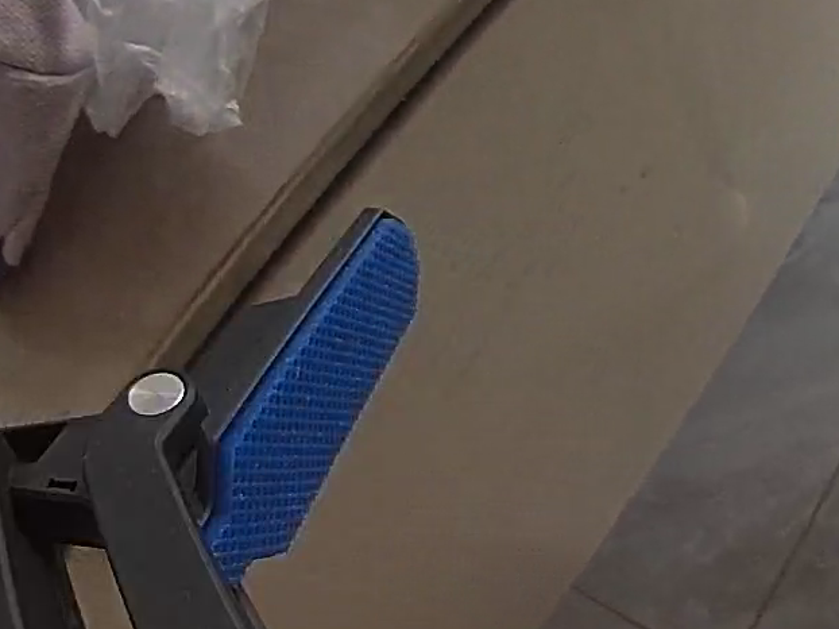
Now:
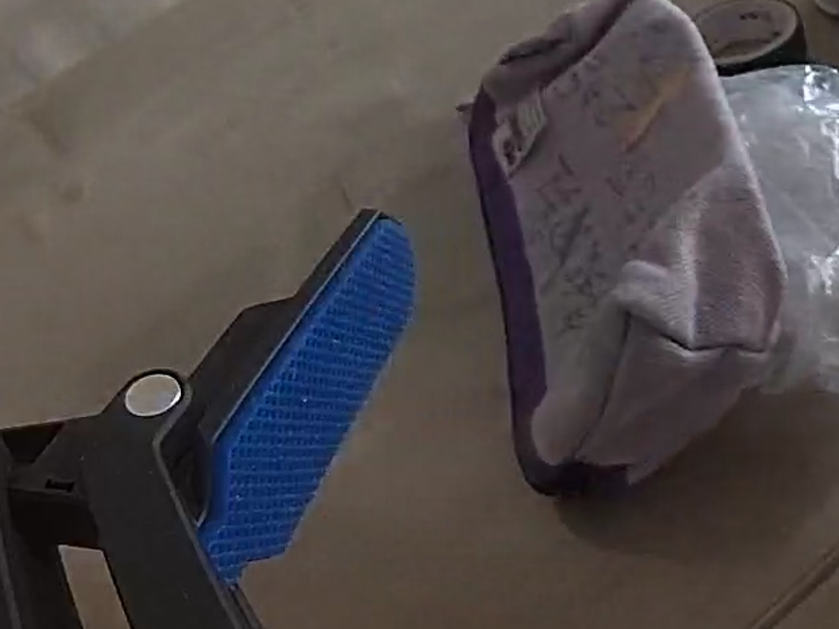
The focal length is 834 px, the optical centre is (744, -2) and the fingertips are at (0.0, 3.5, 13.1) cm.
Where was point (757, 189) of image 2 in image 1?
out of view
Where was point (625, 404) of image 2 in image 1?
out of view
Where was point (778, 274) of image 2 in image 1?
out of view
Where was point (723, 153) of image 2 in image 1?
out of view
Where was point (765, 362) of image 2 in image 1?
[69, 87]
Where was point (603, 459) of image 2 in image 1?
out of view
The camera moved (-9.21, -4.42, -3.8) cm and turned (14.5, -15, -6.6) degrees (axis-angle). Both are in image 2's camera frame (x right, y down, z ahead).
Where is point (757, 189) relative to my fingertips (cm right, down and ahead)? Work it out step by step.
In image 1: out of view, so can't triangulate
Depth by eye ≈ 17.4 cm
Right of the camera = (x − centre x) × depth ÷ focal length = (757 − 744) × 17.4 ÷ 834 = 0.3 cm
Down from the camera = (y − centre y) × depth ÷ focal length = (189 − (-2)) × 17.4 ÷ 834 = 4.0 cm
Offset = (right, down, depth) − fingertips = (0.3, 4.0, 17.4) − (0.0, 3.5, 13.1) = (0.3, 0.5, 4.3) cm
Between the fingers? no
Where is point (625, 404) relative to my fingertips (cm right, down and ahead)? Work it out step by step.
In image 1: out of view, so can't triangulate
Depth by eye ≈ 15.0 cm
Right of the camera ≈ -2.4 cm
Down from the camera ≈ 8.0 cm
Offset = (right, down, depth) − fingertips = (-2.4, 8.0, 15.0) − (0.0, 3.5, 13.1) = (-2.4, 4.5, 1.9) cm
Between the fingers? no
